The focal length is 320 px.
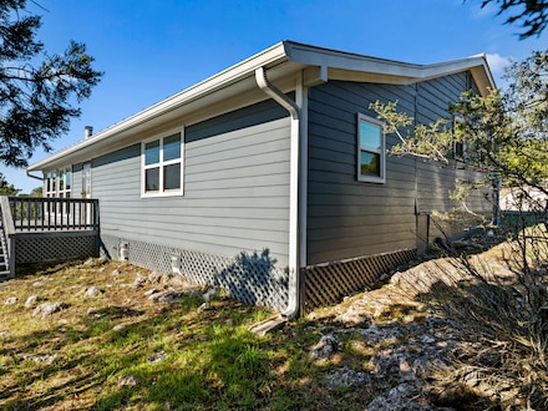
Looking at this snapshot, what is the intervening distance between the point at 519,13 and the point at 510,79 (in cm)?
248

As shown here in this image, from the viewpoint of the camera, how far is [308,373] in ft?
10.4

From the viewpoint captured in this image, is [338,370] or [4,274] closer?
[338,370]

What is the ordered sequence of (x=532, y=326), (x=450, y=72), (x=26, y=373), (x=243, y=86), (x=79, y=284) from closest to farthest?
(x=532, y=326), (x=26, y=373), (x=243, y=86), (x=79, y=284), (x=450, y=72)

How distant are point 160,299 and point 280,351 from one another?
8.77 ft

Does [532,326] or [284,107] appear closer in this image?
[532,326]

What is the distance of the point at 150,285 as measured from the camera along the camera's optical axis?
6232 mm

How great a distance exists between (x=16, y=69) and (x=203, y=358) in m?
3.42

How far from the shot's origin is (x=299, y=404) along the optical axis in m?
2.74

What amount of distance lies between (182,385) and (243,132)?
11.9 ft

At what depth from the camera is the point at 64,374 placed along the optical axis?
314cm

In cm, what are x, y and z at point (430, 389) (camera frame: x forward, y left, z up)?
(271, -115, -138)

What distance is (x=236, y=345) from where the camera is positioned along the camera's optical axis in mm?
3635

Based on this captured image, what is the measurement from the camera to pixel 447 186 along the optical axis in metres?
8.88

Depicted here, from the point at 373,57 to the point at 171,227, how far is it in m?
4.89

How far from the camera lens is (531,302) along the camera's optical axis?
95.7 inches

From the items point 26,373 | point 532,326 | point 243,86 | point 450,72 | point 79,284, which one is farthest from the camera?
point 450,72

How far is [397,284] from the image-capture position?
5684mm

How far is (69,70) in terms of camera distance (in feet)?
9.58

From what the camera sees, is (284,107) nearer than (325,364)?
No

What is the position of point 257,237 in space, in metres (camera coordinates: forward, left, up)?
(5.00, 0.29, -0.47)

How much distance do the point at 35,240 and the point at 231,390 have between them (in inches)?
324

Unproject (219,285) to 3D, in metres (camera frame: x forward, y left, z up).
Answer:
(5.57, 0.97, -1.37)
